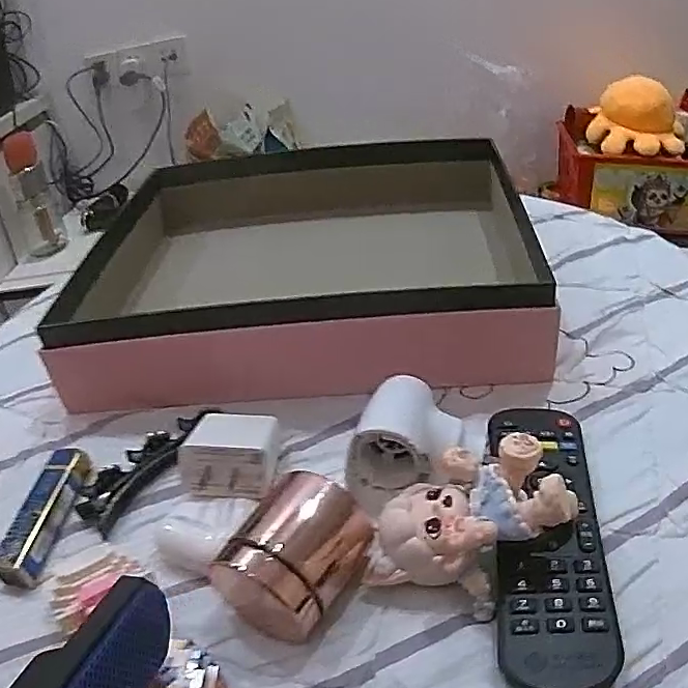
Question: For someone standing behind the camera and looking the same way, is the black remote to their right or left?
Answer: Right

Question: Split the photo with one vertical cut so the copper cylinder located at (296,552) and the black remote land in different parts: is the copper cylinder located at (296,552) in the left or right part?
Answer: Left

